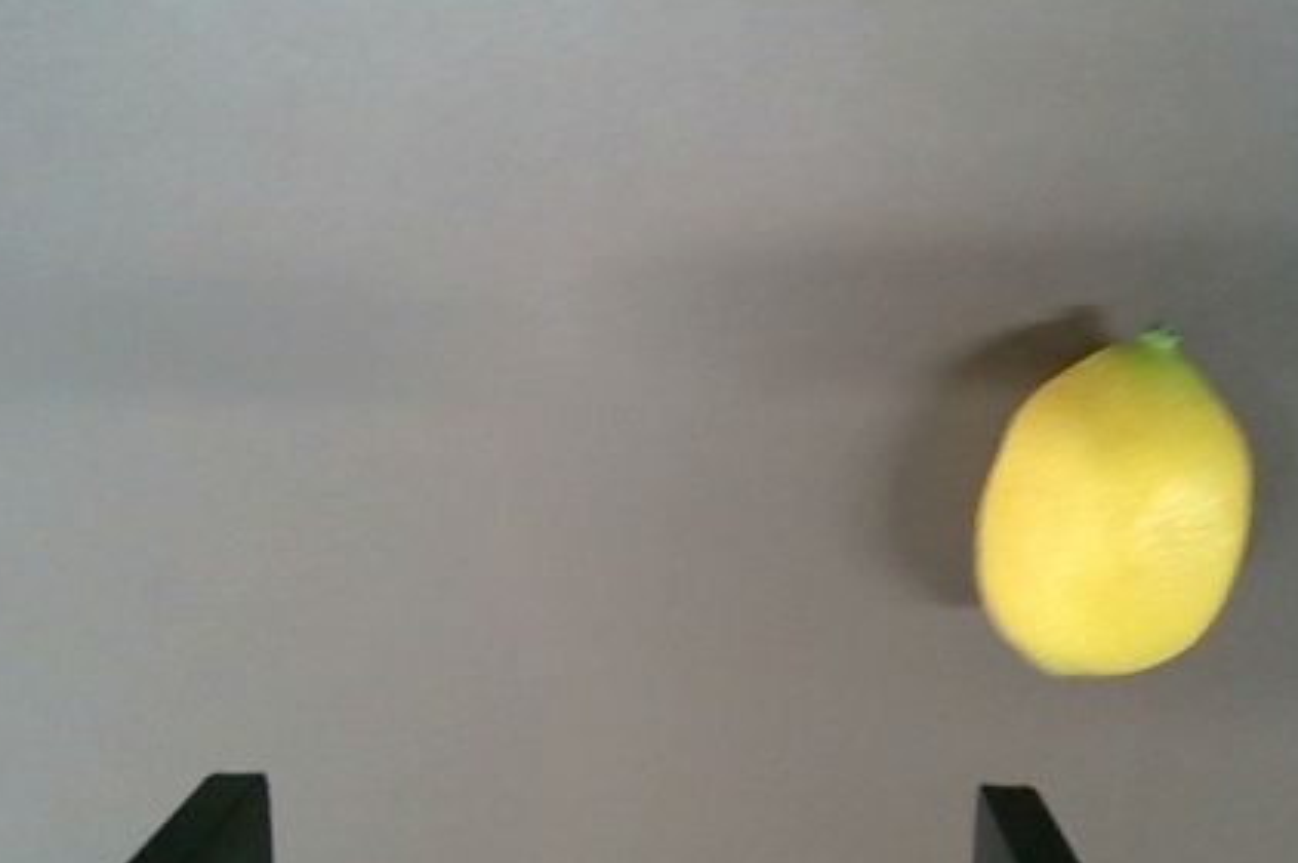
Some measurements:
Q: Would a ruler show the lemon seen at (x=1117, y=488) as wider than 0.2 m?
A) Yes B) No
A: B
